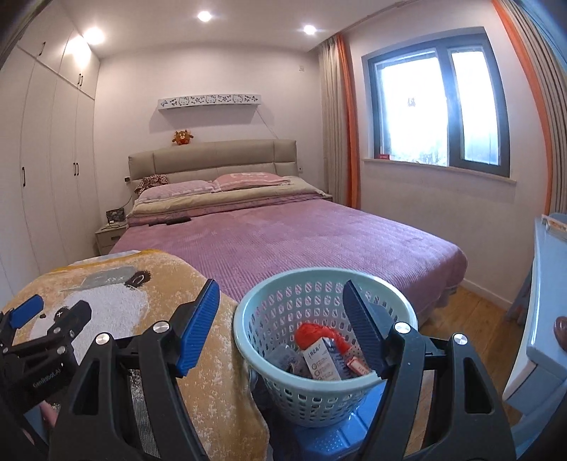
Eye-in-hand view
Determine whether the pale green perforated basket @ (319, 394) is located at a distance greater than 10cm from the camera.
Yes

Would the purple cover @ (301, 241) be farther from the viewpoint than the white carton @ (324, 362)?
Yes

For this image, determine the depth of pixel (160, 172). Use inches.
The depth is 73.9in.

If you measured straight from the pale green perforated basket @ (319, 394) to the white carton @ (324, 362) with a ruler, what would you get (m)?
Best guess: 0.152m.

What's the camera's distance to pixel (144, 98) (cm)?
Roughly 170.5cm.

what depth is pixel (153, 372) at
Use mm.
53mm or so.

